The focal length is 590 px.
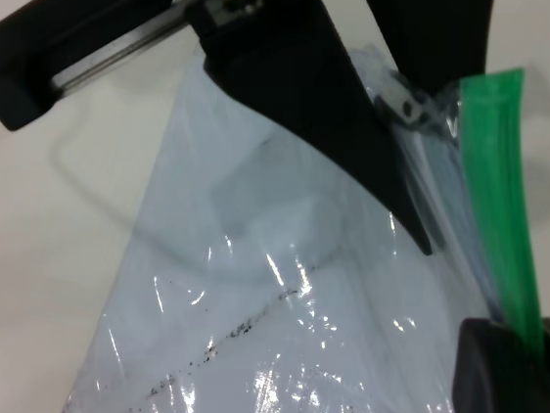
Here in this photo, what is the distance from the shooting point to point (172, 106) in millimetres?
308

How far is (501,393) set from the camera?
0.094 m

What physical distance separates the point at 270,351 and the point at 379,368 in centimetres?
4.8

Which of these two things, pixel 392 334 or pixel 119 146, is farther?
pixel 119 146

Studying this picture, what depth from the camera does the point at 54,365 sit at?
28.6 cm

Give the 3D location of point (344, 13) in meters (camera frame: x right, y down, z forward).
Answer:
(0.035, -0.097, 0.298)

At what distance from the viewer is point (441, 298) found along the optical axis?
25.4 cm

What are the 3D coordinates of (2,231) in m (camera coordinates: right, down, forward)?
(-0.142, 0.013, 0.313)

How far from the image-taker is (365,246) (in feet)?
0.884

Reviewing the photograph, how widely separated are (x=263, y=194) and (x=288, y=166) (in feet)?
0.059

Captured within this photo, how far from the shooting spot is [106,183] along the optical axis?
306 mm

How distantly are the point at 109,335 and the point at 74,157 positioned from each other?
0.096 m

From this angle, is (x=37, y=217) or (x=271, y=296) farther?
(x=37, y=217)

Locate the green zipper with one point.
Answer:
[501, 216]

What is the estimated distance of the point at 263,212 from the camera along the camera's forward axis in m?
0.284

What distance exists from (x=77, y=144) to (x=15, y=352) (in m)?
0.109

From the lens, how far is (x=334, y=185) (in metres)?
0.279
